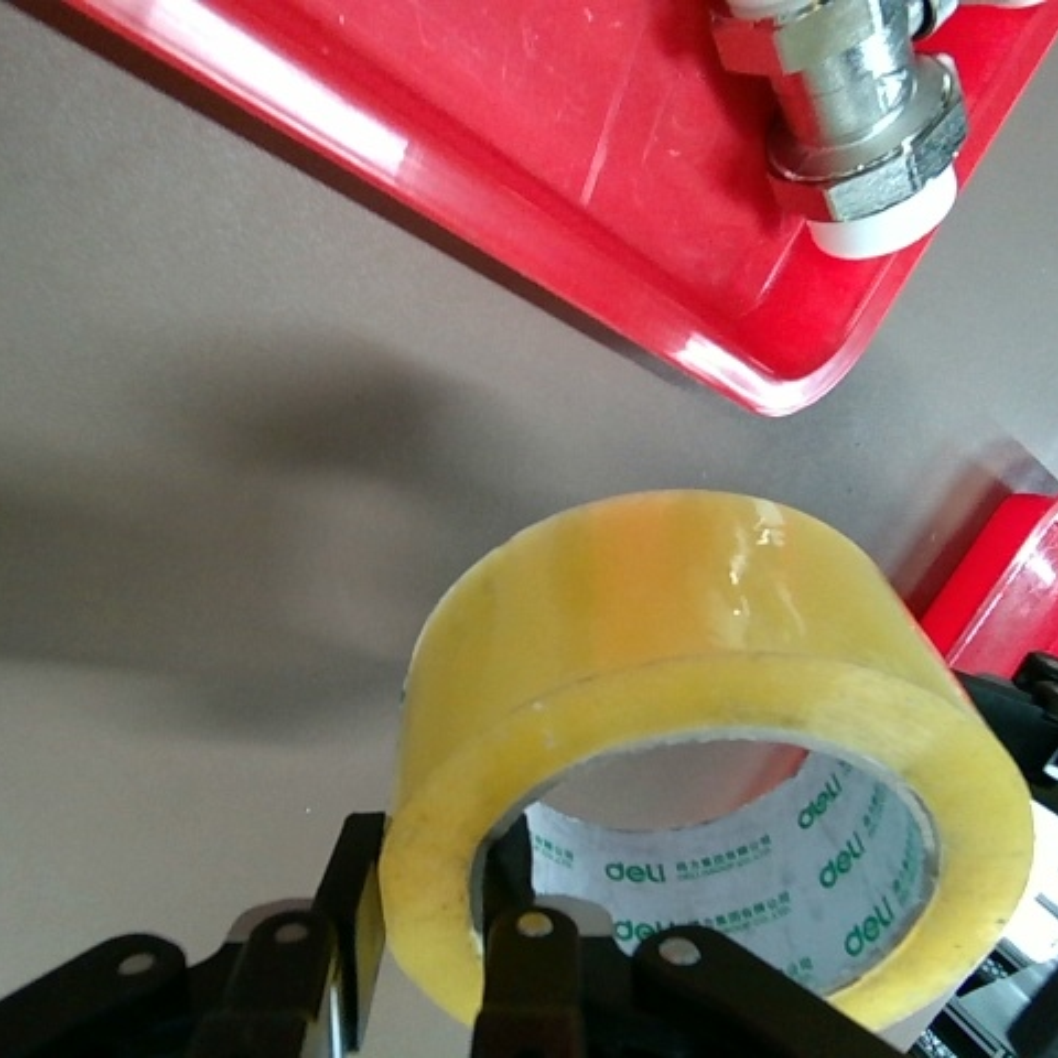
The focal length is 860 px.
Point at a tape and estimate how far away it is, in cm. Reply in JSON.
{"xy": [851, 827], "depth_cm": 17.7}
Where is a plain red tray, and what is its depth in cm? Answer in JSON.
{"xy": [578, 137], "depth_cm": 21.5}
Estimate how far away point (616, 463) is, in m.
0.281
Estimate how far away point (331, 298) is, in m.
0.203
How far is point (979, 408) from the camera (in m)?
0.390
